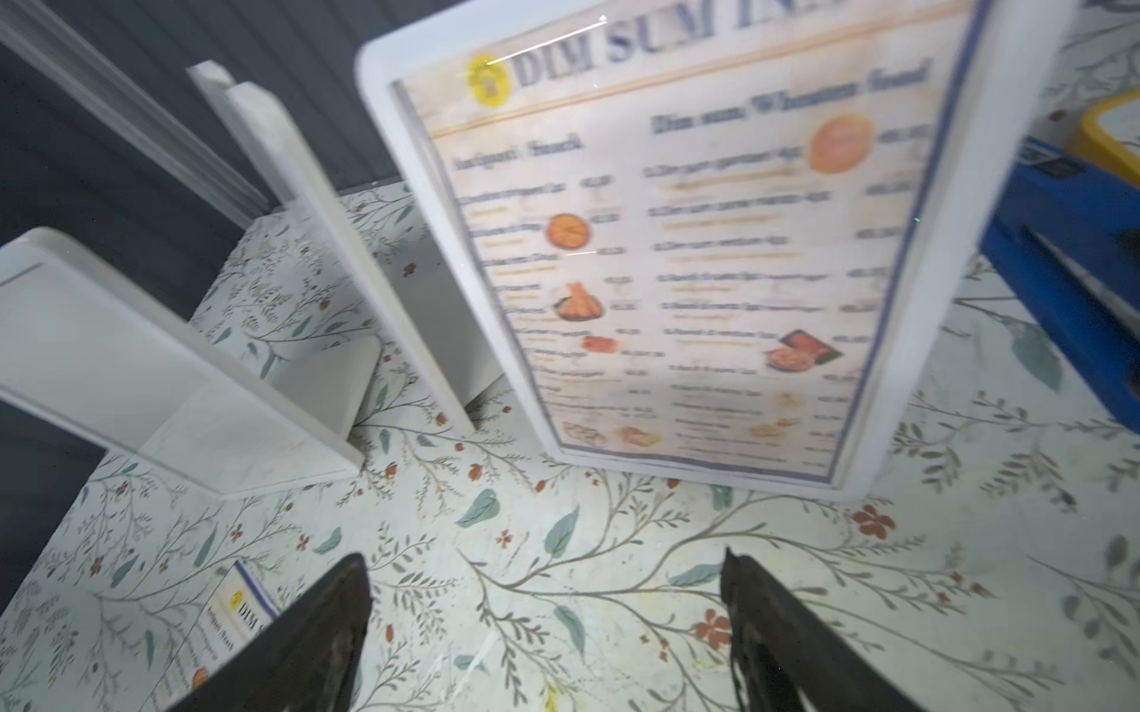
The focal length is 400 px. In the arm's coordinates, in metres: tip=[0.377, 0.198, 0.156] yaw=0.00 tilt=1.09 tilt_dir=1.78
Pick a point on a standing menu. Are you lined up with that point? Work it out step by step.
Standing menu: at (678, 258)
Spot straight below the gripper: (658, 607)
Gap right in the picture ~ 0.043 m
Gap up in the picture ~ 0.092 m
Picture right, in the arm's axes = (cos(yaw), sin(yaw)) = (cos(0.00), sin(0.00)) = (1.000, 0.000)
Picture up, in the arm's axes = (-sin(yaw), cos(yaw)) = (0.000, 1.000)
Move = gap right * picture right + gap up * picture up = 0.043 * (1.000, 0.000) + 0.092 * (0.000, 1.000) = (0.043, 0.092) m
New position = tip + move = (0.377, 0.198) + (0.043, 0.092) = (0.420, 0.290) m
Distance to move = sqrt(0.043**2 + 0.092**2) = 0.102 m
Lined up (within 0.02 m)? 0.102 >= 0.02, so no
